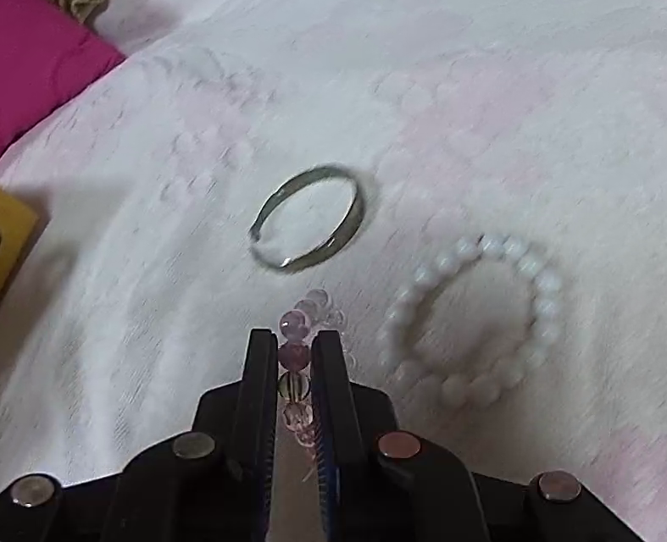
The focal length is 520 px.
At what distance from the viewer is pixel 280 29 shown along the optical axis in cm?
38.5

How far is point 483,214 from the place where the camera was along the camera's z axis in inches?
7.95

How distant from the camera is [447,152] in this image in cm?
22.9

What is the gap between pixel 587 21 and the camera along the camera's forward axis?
242 mm

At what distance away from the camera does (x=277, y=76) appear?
0.329m

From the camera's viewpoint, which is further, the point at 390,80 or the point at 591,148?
the point at 390,80

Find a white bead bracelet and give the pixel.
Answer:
[478,319]

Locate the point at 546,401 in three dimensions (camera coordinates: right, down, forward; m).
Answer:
(0.067, 0.042, 0.151)

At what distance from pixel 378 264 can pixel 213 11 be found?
0.450 m

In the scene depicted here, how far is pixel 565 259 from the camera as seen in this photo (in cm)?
17.5

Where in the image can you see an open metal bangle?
(308, 226)

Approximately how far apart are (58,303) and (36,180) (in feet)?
0.576

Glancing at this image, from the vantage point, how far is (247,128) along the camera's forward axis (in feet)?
1.000

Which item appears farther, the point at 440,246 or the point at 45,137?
the point at 45,137

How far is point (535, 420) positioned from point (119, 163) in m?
0.310

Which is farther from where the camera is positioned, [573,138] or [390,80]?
[390,80]

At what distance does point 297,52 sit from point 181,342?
8.82 inches

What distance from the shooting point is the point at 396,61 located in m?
0.286

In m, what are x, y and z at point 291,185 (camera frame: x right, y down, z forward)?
(-0.021, -0.043, 0.261)
